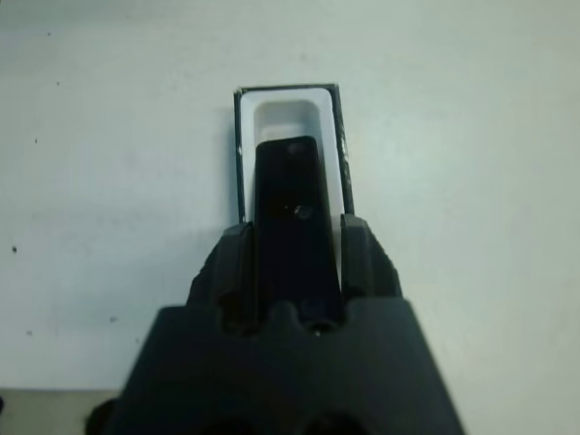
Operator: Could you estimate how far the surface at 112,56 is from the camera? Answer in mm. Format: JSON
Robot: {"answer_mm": 164}
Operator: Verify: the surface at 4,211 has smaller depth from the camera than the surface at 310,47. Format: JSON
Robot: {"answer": true}
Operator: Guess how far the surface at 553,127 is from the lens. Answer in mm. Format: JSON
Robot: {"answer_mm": 168}
